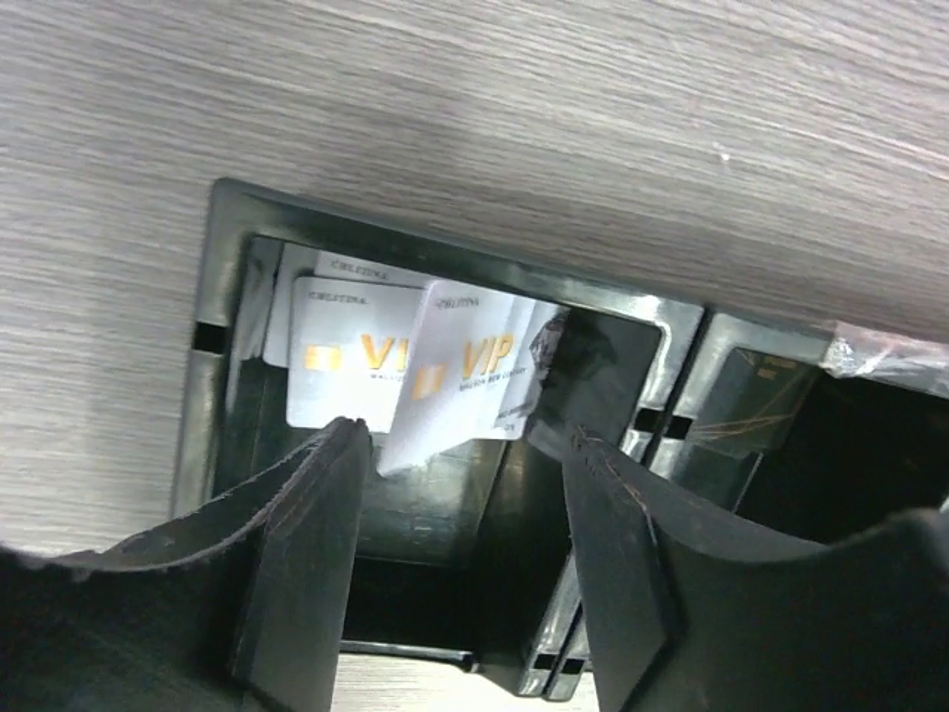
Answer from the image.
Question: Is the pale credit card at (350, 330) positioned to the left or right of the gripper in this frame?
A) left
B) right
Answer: A

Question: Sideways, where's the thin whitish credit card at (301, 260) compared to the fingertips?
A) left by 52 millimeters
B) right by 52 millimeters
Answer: A

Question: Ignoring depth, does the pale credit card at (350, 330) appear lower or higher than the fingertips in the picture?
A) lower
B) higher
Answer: B

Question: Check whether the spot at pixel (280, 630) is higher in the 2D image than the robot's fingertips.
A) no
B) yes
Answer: A

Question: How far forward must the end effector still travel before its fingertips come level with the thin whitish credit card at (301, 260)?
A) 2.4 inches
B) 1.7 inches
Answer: A

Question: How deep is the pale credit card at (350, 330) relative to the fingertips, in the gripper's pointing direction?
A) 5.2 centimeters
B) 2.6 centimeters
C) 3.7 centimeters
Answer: A

